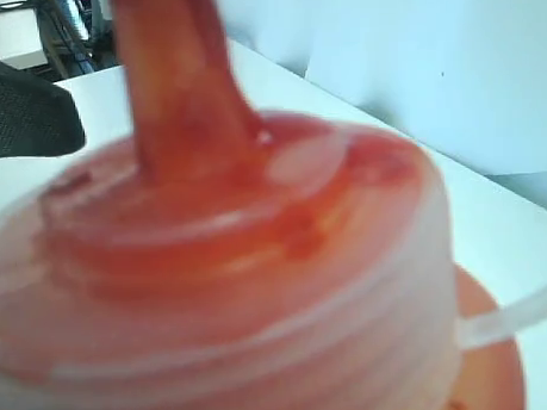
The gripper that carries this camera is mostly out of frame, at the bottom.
For the bottle, what's the left/right correction for the gripper? Give it in millimetres.
left by 42 mm
Let me know the depth of the bottle. Give it in millimetres.
approx. 276 mm
